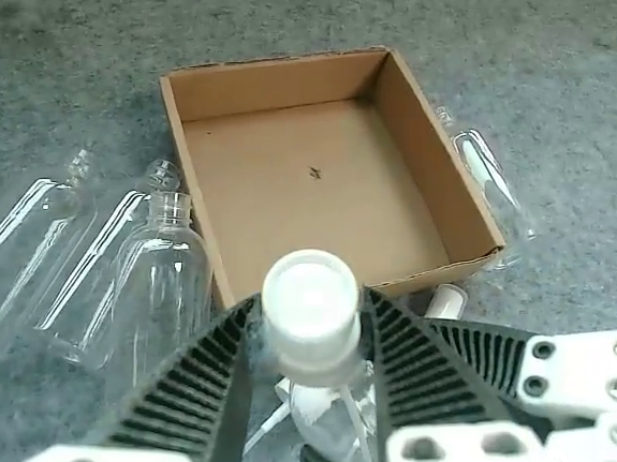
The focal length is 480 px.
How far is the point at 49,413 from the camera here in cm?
21.1

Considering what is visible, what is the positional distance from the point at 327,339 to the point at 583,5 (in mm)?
412

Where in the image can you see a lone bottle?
[489,191]

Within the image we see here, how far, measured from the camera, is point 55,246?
0.797 ft

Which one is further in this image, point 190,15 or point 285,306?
point 190,15

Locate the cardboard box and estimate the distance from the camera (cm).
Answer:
[283, 217], 27.0 cm

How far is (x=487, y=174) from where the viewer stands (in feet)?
0.999

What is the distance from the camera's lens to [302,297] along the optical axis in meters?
0.108

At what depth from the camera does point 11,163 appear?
258 millimetres

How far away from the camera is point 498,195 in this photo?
299 mm

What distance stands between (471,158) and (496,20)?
13.2 centimetres

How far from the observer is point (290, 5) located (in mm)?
342

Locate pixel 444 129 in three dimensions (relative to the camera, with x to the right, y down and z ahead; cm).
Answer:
(8.7, -6.5, 31.2)

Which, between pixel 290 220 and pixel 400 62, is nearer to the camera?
pixel 290 220

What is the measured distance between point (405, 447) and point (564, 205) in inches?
10.86

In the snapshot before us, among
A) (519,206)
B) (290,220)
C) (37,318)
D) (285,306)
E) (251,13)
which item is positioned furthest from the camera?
(251,13)

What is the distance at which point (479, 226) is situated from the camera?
0.263m

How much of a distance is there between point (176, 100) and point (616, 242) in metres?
0.276

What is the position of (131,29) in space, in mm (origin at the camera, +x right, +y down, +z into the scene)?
(-113, -128, 311)
